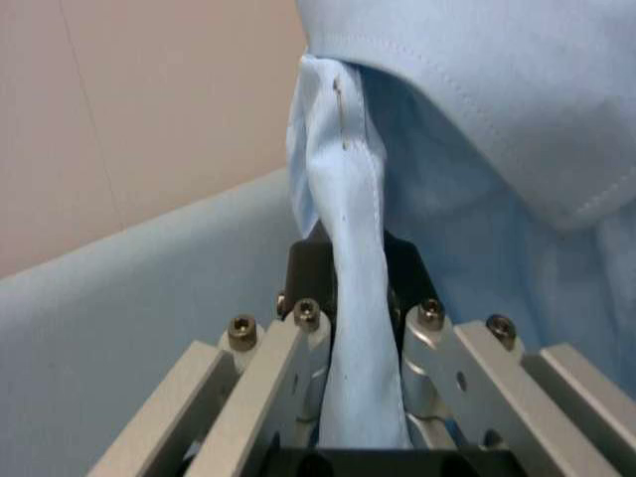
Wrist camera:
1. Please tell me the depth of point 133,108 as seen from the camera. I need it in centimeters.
58.5
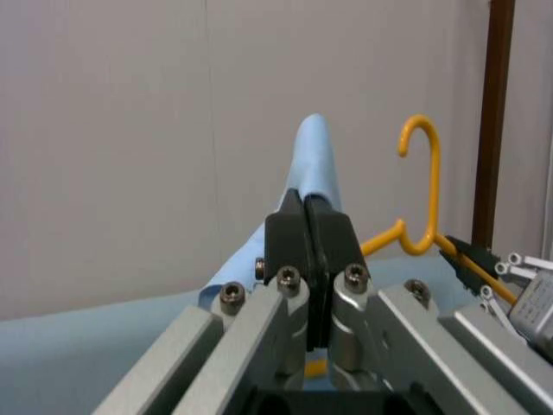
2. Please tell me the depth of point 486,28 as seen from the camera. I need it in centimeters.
80.6
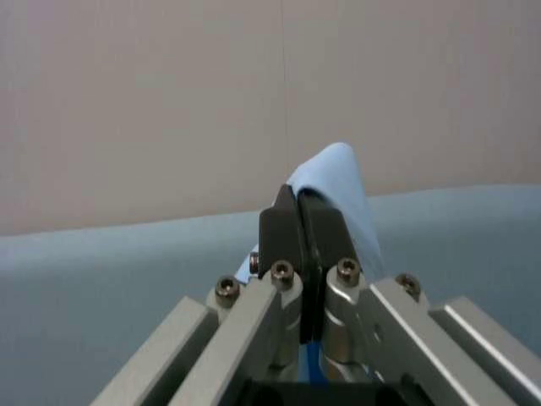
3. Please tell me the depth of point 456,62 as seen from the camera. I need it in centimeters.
63.1
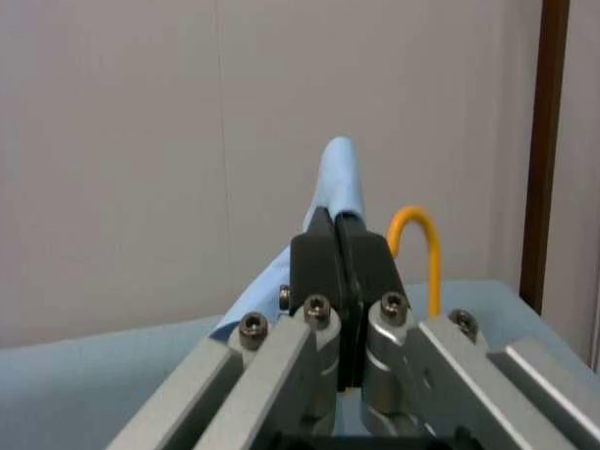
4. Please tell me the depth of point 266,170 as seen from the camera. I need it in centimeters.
71.6
